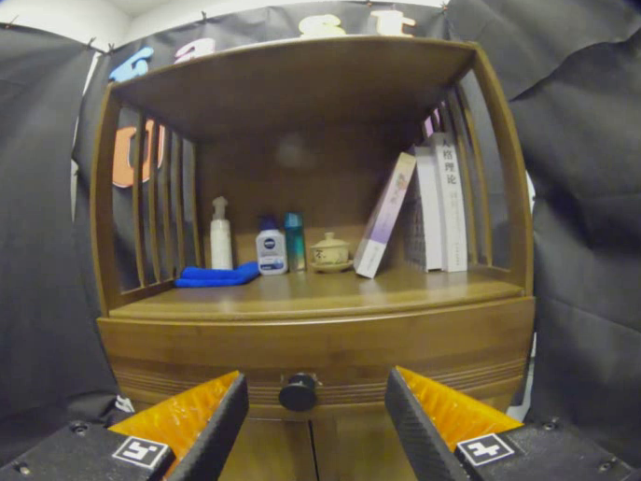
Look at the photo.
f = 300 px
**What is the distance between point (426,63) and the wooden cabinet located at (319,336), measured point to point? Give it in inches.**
About 18.0 in, straight-line.

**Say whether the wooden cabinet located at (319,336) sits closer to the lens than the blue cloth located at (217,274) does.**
Yep

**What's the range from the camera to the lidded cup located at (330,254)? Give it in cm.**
Approximately 57.3 cm.

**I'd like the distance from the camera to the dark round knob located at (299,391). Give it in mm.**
Roughly 257 mm.

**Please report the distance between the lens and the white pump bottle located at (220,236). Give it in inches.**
The camera is 24.4 in from the white pump bottle located at (220,236).

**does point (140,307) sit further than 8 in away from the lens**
Yep

